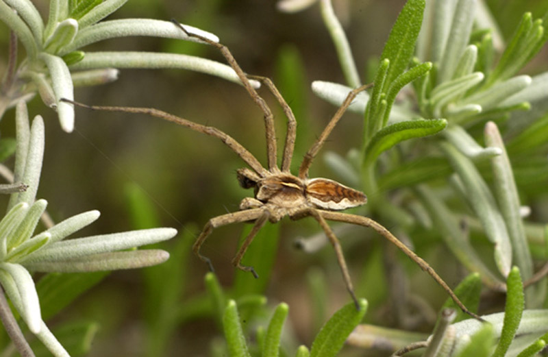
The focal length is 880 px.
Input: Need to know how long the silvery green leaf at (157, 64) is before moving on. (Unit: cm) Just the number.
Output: 1.7
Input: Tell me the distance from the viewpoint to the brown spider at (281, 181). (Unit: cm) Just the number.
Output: 8.8
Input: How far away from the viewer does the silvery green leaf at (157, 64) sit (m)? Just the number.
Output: 0.078
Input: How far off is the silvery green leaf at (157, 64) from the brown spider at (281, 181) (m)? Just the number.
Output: 0.019
